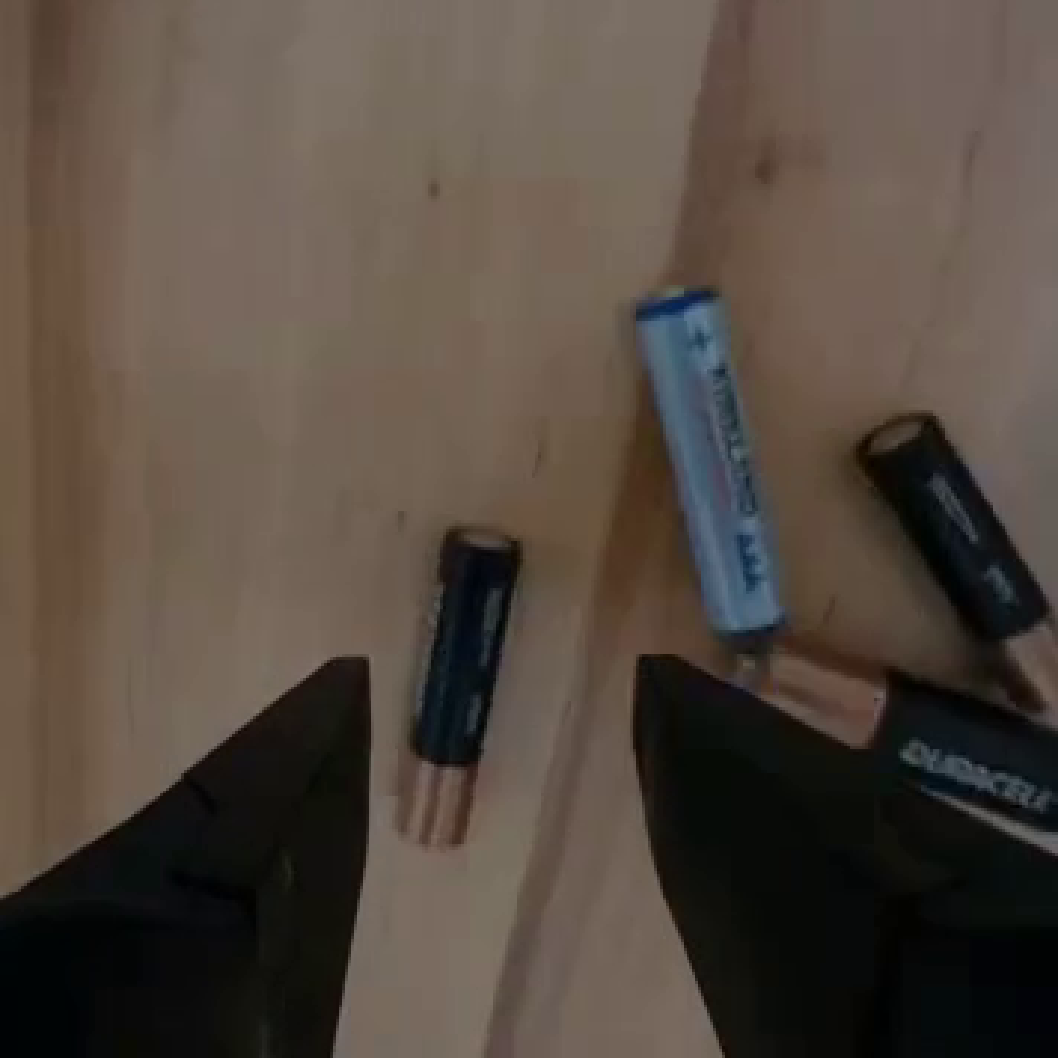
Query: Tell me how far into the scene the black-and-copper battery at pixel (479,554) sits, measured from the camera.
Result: 12.2 cm
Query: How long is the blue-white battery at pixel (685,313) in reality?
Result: 4.5 cm
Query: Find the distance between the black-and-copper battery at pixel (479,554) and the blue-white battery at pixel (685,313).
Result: 3.8 cm
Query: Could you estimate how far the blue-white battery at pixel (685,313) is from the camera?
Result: 11.1 cm
